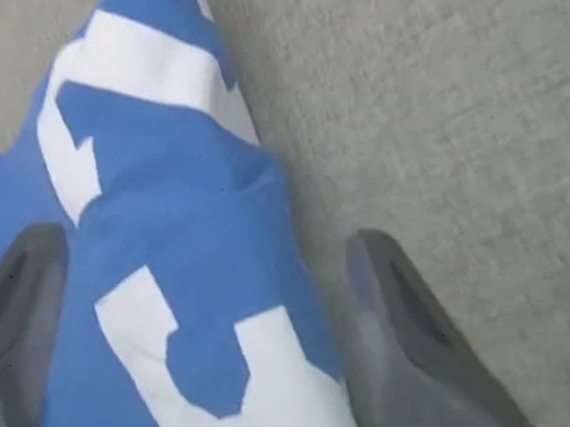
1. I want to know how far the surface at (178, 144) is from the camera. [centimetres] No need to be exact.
Around 16 cm.
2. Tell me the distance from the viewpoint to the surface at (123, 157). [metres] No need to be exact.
Around 0.16 m.
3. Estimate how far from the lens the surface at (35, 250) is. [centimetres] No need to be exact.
Around 9 cm.
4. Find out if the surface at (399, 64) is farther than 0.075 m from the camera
Yes.
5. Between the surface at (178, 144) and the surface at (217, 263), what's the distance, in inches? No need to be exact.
Around 1 in.
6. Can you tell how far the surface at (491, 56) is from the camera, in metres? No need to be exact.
Around 0.13 m.
